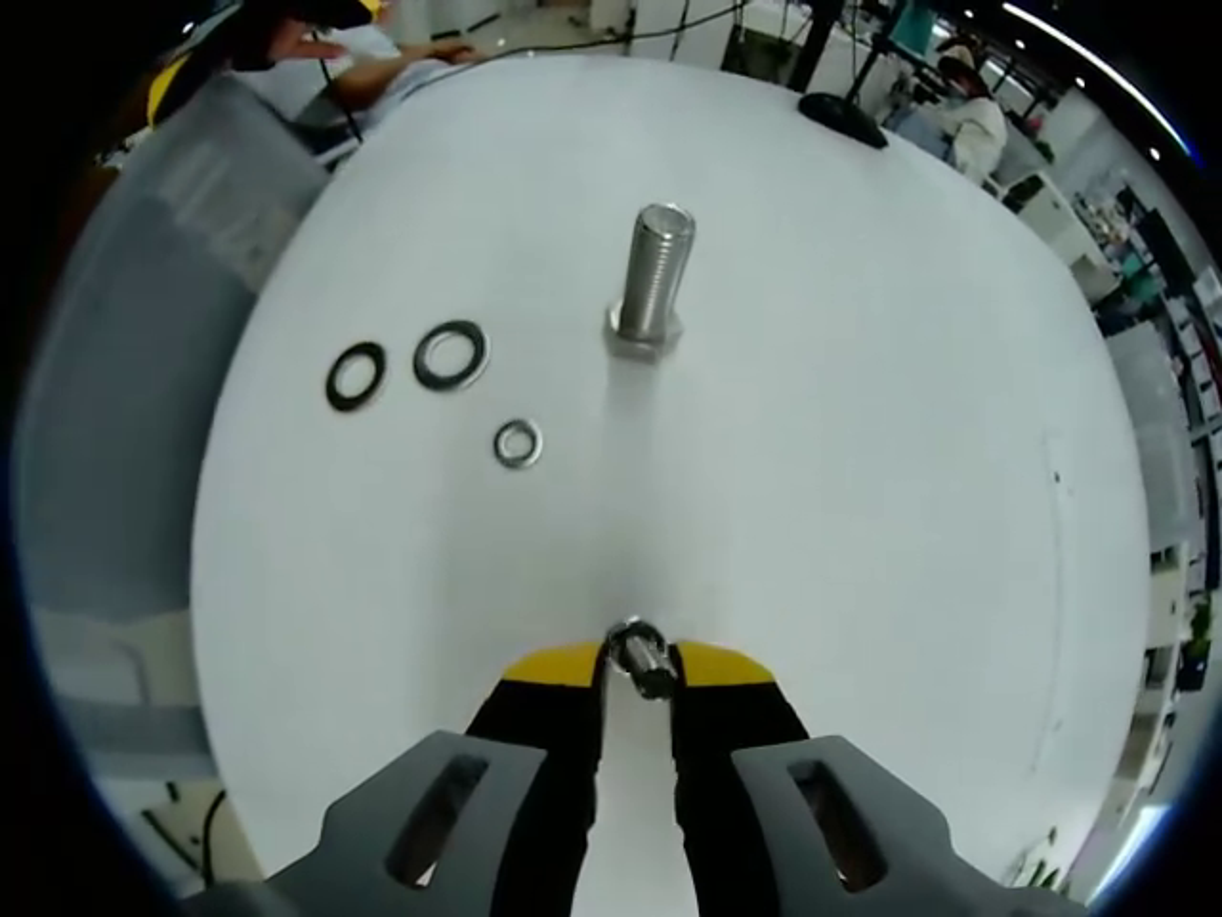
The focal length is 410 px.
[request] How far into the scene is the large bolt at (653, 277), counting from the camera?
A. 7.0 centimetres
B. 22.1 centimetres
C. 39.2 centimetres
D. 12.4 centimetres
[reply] D
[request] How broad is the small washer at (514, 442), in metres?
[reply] 0.020 metres
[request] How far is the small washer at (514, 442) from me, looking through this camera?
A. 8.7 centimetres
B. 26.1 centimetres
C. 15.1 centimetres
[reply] C
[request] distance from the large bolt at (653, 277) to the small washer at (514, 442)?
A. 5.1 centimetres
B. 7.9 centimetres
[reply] B
